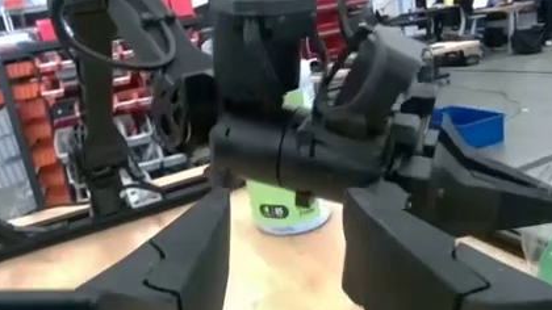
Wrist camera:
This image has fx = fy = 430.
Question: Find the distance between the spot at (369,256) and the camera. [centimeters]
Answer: 9.1 cm.

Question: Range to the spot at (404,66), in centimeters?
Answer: 22.5 cm.

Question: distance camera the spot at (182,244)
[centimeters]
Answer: 7.2 cm.

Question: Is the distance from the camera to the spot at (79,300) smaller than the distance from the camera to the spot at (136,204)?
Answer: Yes.

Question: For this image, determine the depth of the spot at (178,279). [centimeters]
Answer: 6.2 cm.

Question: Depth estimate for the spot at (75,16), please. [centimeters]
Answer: 45.1 cm.

